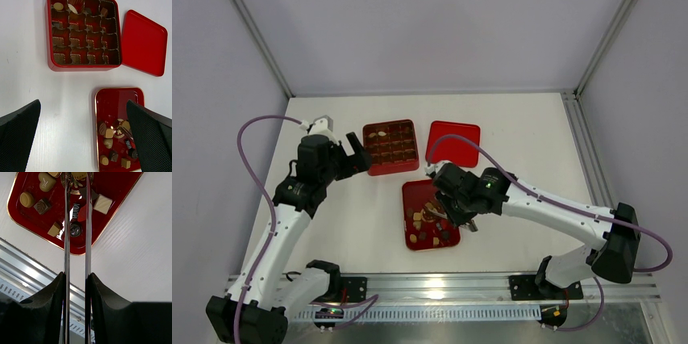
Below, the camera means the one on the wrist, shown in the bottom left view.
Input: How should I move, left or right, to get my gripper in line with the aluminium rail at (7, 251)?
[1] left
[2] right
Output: 1
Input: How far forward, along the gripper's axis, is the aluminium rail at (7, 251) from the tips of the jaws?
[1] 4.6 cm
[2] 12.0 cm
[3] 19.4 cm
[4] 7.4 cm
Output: 2
